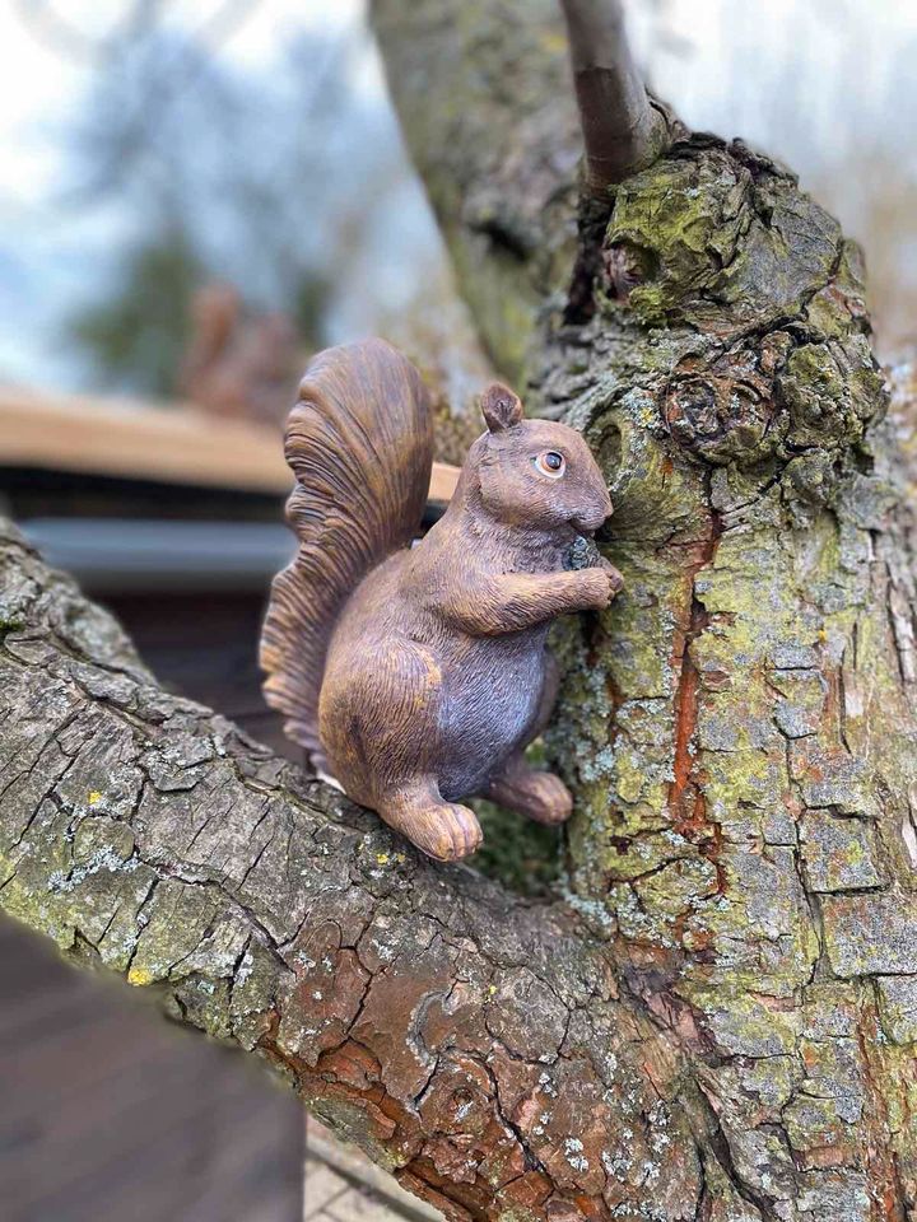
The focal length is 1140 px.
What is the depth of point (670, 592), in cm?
45.3
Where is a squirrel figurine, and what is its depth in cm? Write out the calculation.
Location: (433, 603)
Endpoints: (403, 355), (441, 859)
Apparent size = sqrt((441 - 403)^2 + (859 - 355)^2) = 505 px
Actual size ≈ 19.0 cm
Depth = focal length * actual size / apparent size = 1140 * 19.0 / 505 = 42.9 cm
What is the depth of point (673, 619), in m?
0.45
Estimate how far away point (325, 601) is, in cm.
46.9
